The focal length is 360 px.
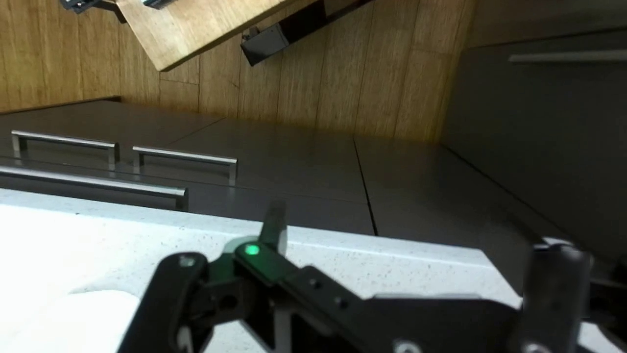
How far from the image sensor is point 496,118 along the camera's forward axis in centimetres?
81.2

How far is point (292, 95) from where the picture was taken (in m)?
1.20

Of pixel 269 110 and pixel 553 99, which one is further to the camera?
pixel 269 110

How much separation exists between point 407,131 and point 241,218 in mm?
903

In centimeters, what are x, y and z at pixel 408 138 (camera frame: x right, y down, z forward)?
(31.3, -13.4, 121.9)

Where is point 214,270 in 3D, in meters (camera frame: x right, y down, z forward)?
(-0.032, 0.029, 0.113)

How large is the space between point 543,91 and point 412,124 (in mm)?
566

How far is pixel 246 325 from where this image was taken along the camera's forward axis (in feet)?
0.38

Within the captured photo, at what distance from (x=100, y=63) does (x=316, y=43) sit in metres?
0.70

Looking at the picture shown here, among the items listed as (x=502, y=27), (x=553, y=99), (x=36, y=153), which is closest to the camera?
(x=36, y=153)

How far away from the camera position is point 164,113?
100.9 centimetres

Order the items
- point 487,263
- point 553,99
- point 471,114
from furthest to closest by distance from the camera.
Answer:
point 471,114, point 553,99, point 487,263

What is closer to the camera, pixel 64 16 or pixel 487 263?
pixel 487 263

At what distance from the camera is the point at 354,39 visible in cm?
113.8

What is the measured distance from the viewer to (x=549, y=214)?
56.5cm

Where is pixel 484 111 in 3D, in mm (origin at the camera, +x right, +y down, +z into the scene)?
(415, -164, 887)

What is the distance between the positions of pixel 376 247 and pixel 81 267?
1.048 ft

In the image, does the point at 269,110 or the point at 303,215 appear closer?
the point at 303,215

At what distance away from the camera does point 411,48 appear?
3.730 feet

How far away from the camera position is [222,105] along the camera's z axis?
48.30 inches

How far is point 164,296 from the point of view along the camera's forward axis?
0.306ft

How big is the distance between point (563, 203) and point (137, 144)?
0.71 metres

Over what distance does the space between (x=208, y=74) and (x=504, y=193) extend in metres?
0.96
